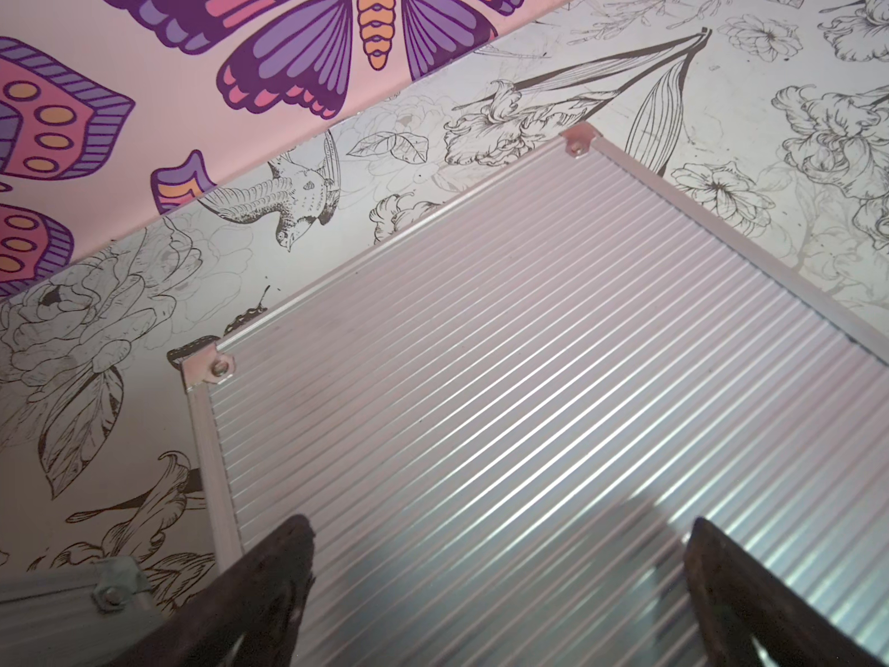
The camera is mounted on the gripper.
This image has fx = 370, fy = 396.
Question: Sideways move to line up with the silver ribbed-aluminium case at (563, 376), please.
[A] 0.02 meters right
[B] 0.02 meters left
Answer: [A]

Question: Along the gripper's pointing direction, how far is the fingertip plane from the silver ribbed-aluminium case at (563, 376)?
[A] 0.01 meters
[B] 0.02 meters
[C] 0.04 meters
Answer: [C]

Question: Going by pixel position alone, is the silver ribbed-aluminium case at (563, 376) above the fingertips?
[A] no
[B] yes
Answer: [B]

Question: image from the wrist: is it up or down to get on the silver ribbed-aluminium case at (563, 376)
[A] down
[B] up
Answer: [B]

